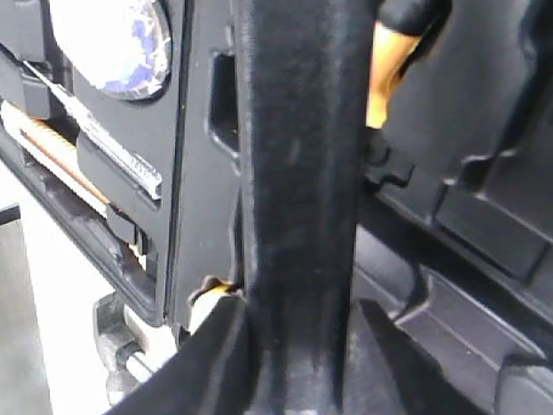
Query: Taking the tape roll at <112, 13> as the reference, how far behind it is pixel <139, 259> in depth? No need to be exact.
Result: about 0.10 metres
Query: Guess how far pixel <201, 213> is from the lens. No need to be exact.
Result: about 0.21 metres
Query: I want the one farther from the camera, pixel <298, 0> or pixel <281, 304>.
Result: pixel <281, 304>
